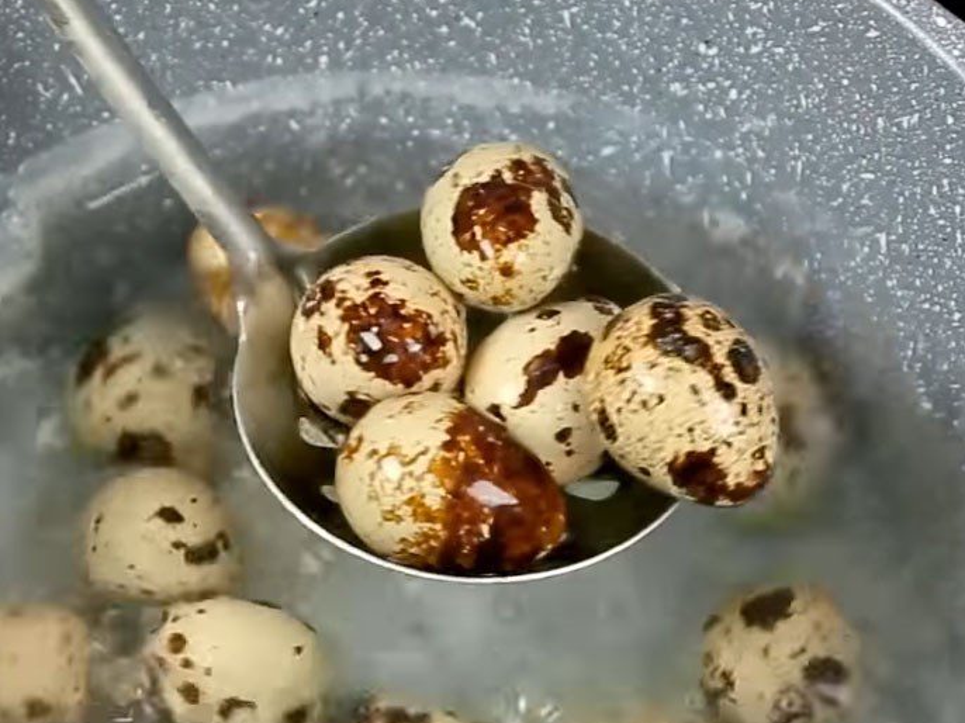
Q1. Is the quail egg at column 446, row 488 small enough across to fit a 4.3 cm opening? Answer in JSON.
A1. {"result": true}

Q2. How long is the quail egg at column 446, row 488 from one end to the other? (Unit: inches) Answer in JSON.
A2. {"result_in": 1.3}

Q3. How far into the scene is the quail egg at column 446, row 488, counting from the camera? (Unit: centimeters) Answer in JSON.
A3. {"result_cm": 37.3}

